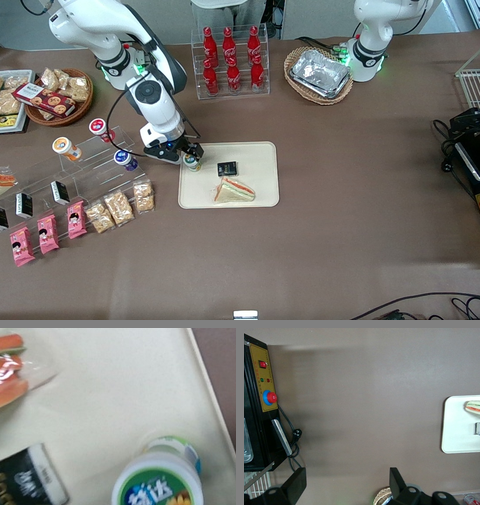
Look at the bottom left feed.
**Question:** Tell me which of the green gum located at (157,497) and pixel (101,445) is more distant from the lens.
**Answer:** Pixel (101,445)

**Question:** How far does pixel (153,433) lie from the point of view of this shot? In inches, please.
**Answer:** 10.9 inches

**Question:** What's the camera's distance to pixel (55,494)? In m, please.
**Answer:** 0.288 metres

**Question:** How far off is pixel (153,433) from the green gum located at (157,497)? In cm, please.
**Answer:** 9.9 centimetres

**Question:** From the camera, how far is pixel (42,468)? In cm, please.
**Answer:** 28.7 centimetres

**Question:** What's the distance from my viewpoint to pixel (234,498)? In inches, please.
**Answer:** 10.5 inches

